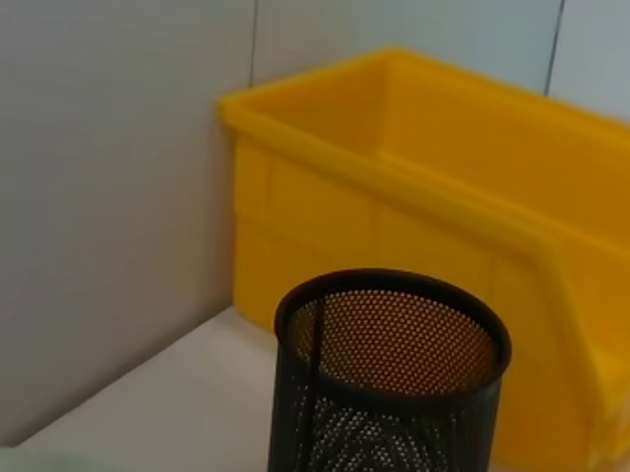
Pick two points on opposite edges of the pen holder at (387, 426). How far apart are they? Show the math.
Actual size: about 7.5 cm
Edges: (273, 409), (493, 423)
Size in pixels = sqrt((493 - 273)^2 + (423 - 409)^2) = 220 px
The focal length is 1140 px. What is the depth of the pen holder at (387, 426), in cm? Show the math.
Depth = focal length * actual size / size in pixels = 1140 * 7.5 / 220 = 38.9 cm
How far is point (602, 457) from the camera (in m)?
0.460
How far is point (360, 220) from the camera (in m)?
0.508
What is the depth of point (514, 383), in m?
0.473
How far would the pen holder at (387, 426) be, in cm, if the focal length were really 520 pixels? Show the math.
Depth = focal length * actual size / size in pixels = 520 * 7.5 / 220 = 17.7 cm
